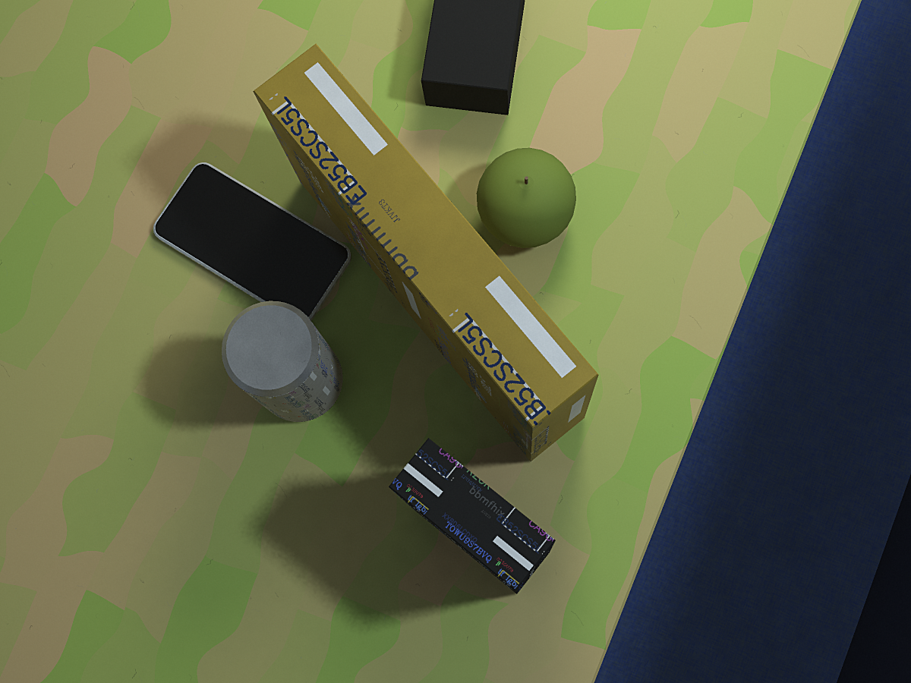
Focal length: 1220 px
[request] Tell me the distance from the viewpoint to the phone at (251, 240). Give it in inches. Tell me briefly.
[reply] 37.7 in or so.
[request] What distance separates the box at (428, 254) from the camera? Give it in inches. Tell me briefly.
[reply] Its depth is about 30.3 in.
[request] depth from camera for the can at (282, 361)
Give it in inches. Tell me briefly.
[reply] 32.2 in, roughly.
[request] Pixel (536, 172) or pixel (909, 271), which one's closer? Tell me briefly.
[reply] Pretty sure it's pixel (536, 172).
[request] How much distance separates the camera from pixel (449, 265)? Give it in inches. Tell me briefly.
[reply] I'd say 30.2 in.
